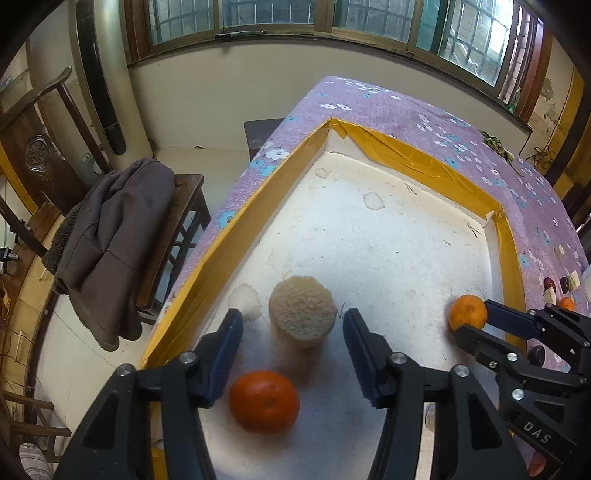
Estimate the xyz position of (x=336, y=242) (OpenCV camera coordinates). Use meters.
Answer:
(0.034, -0.009, 0.169)

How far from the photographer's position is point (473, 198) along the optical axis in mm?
190

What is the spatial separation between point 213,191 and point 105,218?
91.5cm

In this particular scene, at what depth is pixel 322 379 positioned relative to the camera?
0.12m

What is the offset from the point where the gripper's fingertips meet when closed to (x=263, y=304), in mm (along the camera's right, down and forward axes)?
(-17, -4, 9)

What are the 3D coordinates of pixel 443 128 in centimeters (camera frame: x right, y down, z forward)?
(33.3, -27.8, 36.0)

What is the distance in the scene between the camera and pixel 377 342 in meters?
0.09

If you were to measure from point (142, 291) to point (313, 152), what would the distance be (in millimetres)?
448

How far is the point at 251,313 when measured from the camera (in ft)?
0.44

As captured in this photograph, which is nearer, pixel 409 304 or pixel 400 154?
pixel 409 304

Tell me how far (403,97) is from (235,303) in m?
0.59

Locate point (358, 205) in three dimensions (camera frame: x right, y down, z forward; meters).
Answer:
(0.059, -0.043, 0.192)

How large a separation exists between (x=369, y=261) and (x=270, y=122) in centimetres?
88.4

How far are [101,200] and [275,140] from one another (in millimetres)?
519

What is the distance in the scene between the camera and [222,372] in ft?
0.26

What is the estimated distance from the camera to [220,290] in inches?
5.15

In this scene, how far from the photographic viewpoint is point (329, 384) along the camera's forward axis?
0.12m

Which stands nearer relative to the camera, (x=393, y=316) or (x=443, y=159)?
(x=393, y=316)

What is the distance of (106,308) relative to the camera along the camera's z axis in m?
0.34

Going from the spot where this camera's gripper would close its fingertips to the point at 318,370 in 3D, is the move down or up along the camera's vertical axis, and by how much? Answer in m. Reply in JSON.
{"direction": "down", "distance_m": 0.033}

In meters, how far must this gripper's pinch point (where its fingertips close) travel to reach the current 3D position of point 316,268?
0.04

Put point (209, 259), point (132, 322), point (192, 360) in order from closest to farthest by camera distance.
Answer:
point (192, 360) → point (209, 259) → point (132, 322)

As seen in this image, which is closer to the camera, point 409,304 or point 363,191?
point 409,304

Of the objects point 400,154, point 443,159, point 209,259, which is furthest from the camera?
point 443,159

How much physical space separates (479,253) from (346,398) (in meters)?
0.20

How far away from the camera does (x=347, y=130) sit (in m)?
0.21

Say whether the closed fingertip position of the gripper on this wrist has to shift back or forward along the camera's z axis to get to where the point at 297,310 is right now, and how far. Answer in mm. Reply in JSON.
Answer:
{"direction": "back", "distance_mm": 20}
